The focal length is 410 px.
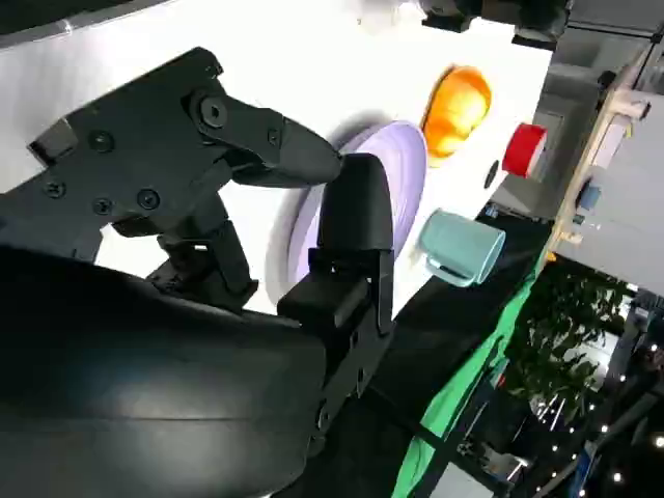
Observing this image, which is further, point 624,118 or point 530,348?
point 530,348

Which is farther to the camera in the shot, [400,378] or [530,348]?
[530,348]

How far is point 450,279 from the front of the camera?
54.5 cm

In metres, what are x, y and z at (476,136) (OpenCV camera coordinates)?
(0.209, -0.169, 0.587)

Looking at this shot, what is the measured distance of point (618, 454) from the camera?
150.48 inches

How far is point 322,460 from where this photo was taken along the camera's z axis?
783 millimetres

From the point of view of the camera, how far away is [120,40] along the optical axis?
0.162 meters

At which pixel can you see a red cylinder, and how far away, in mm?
(526, 150), 757 mm

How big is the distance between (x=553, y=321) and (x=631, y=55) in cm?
288.7

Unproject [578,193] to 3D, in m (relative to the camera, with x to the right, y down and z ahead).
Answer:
(1.349, -0.326, 2.212)

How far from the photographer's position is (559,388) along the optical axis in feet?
13.328

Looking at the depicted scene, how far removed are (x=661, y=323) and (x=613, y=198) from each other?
2.581m

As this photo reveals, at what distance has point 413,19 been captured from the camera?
1.073 ft

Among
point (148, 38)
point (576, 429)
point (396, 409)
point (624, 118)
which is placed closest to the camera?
point (148, 38)

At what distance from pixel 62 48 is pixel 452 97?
0.348m

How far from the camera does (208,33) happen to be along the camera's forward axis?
19.1 cm

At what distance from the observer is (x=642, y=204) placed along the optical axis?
221.1 cm

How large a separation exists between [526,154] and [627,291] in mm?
4253
